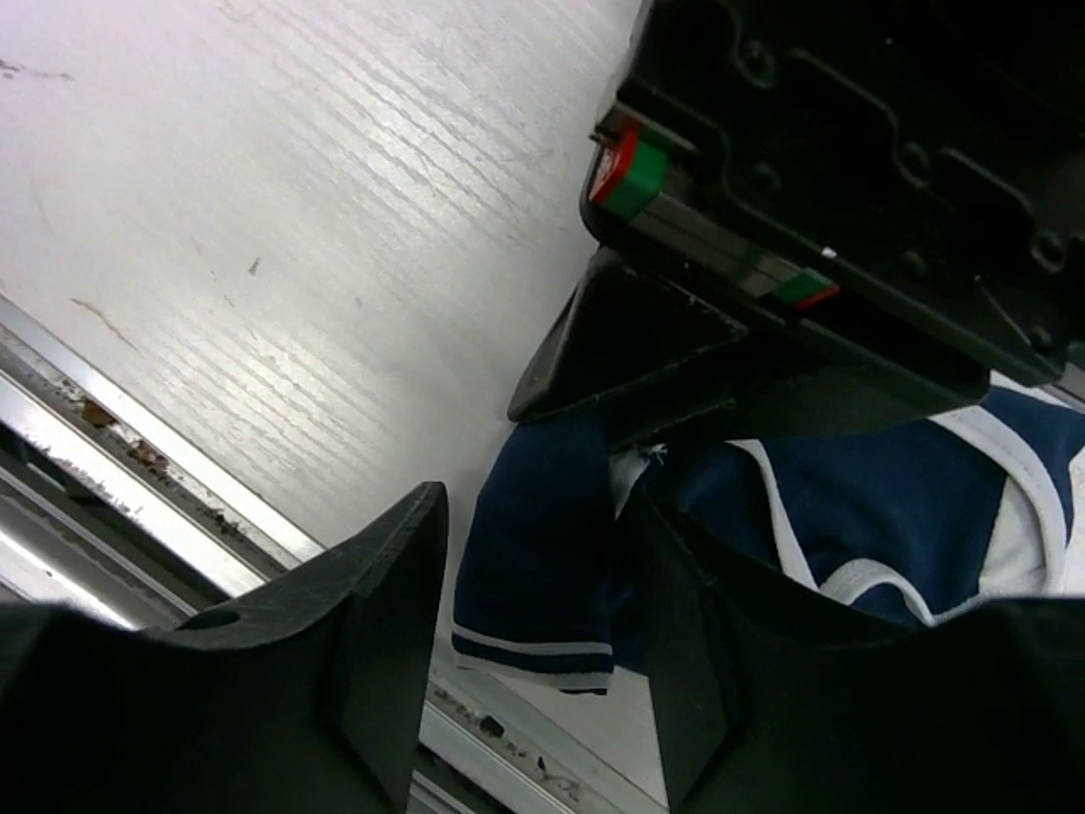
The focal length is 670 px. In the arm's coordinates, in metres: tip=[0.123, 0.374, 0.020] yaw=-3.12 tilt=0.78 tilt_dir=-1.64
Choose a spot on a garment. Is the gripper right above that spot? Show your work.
Garment: pixel (912, 521)
Going straight down, the gripper lands at: (525, 488)
Offset right in the picture ≈ 0.104 m
Offset up in the picture ≈ -0.014 m
Picture right, in the arm's axes = (cos(yaw), sin(yaw)) = (cos(-3.12), sin(-3.12)) = (-1.000, -0.022)
Picture up, in the arm's axes = (-sin(yaw), cos(yaw)) = (0.022, -1.000)
Move = offset right × picture right + offset up × picture up = 0.104 × (-1.000, -0.022) + (-0.014) × (0.022, -1.000) = (-0.104, 0.012) m
Target = tip + move = (0.123, 0.374) + (-0.104, 0.012) = (0.019, 0.386) m
Distance to move = √((-0.104)² + 0.012²) = 0.105 m
Lined up (within 0.02 m)? 0.105 ≥ 0.02, so no
